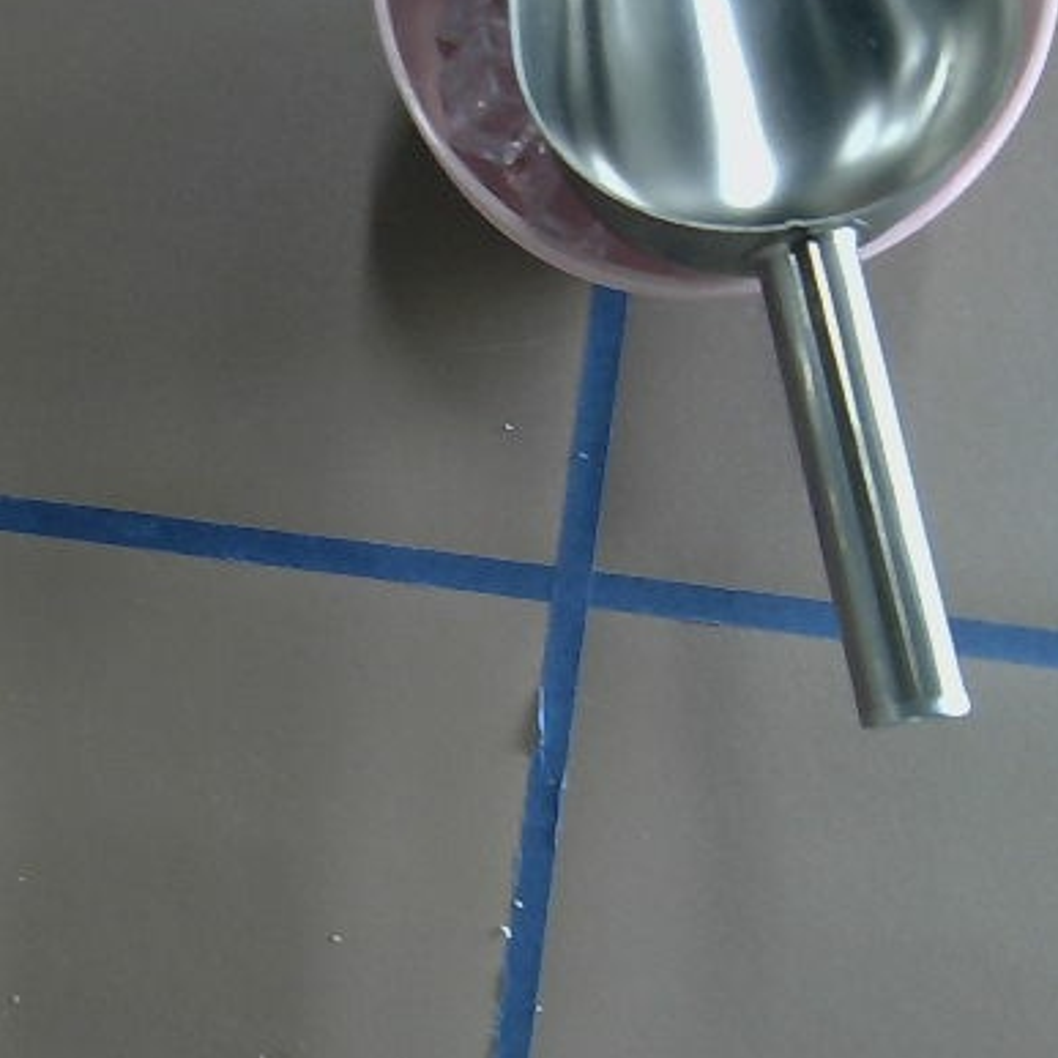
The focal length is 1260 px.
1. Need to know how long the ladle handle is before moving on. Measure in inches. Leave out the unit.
3.7
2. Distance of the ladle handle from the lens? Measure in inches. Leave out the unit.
9.1
